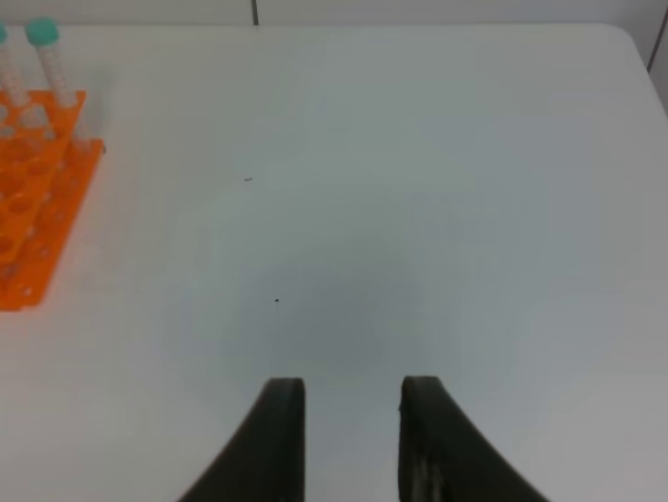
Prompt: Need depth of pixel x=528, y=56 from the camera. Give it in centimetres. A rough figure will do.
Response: The camera is 67 centimetres from pixel x=528, y=56.

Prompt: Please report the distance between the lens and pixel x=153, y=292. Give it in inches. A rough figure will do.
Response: Roughly 19 inches from the viewpoint.

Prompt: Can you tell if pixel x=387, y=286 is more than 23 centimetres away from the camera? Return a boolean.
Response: True

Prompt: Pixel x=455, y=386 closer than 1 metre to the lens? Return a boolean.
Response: True

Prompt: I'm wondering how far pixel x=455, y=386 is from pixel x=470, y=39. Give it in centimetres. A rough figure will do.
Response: Looks like 39 centimetres.

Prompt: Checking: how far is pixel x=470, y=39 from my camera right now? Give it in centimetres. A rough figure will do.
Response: Approximately 68 centimetres.

